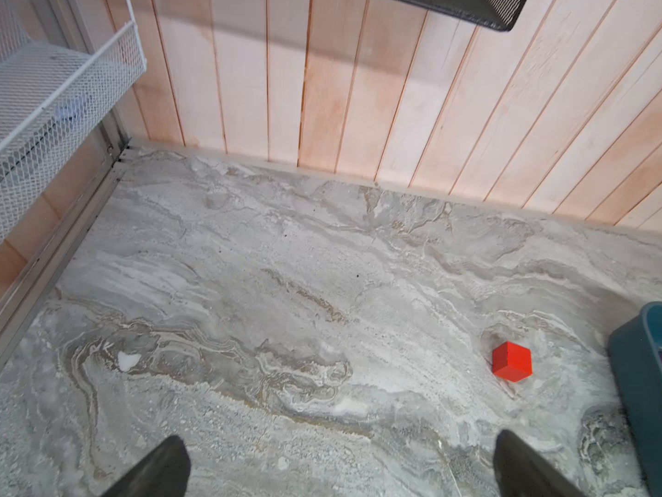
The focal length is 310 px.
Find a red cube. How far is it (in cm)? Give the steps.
Location: (512, 362)
Edges: (512, 342), (512, 382)
Apparent span = 382 - 342 = 40 px
Physical span ~ 4.4 cm
Distance = focal length * physical span / apparent span = 310 * 4.4 / 40 = 34.1 cm
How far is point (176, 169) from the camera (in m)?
0.45
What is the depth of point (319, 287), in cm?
38.4
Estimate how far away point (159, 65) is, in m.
0.41
